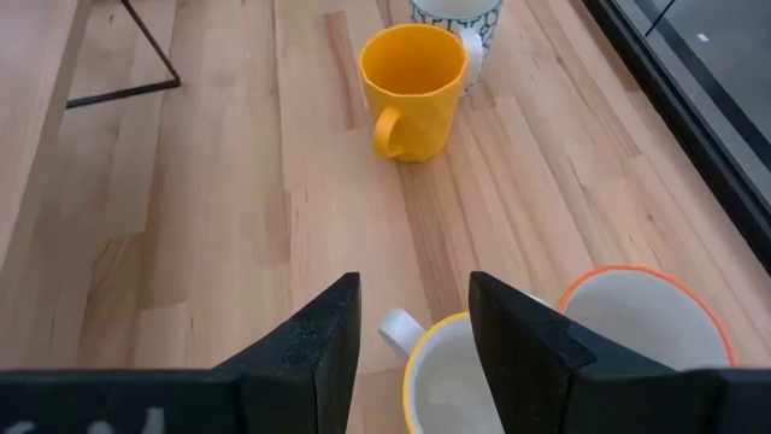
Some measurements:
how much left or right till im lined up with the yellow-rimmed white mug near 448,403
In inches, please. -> right 1.2 in
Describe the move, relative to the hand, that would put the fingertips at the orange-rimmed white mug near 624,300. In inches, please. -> right 5.1 in / down 2.7 in / forward 3.9 in
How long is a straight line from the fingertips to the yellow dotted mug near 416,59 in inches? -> 11.8 in
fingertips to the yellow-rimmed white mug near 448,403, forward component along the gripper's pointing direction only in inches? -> 3.9 in
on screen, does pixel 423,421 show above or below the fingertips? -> below
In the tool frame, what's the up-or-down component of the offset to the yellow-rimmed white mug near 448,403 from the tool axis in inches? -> down 5.8 in
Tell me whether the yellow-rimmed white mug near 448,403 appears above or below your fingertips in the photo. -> below
